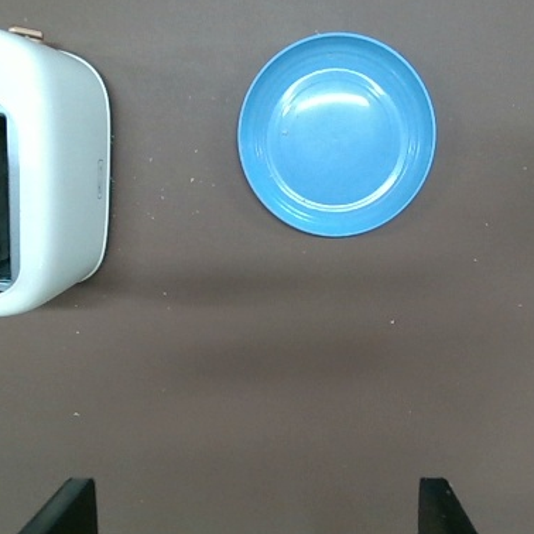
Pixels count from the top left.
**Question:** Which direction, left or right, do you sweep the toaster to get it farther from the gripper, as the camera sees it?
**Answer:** left

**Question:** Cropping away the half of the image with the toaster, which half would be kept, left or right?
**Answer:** right

